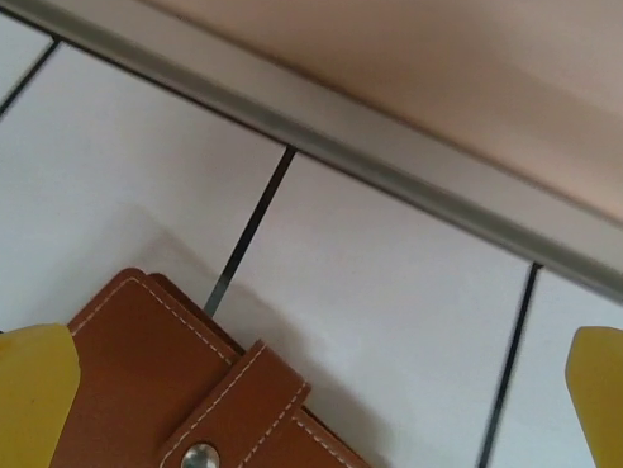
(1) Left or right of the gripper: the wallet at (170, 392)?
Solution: I'd say left.
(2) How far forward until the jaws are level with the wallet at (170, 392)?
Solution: The wallet at (170, 392): 2.6cm.
